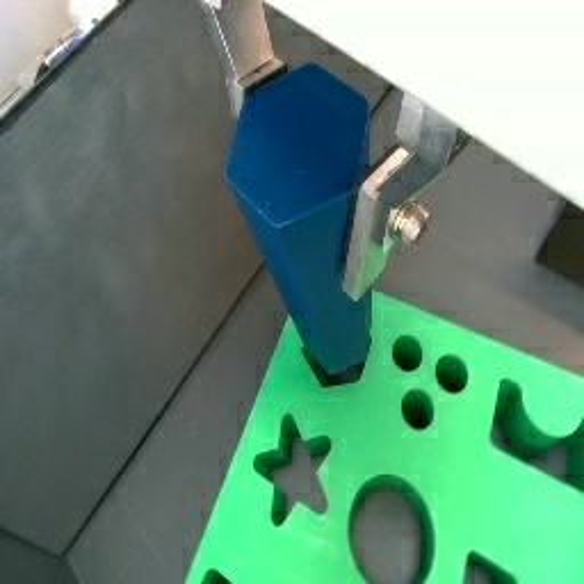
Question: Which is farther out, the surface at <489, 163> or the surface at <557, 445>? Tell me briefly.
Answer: Farther: the surface at <489, 163>

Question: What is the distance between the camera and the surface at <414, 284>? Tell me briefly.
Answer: Its depth is about 33.4 centimetres.

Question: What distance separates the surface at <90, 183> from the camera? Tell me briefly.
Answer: Around 29.4 centimetres.

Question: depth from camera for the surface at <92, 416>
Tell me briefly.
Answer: About 30.4 centimetres.

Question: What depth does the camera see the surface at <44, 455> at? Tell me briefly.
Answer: The camera is 28.9 centimetres from the surface at <44, 455>.

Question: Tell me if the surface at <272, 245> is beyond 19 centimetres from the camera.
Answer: nope

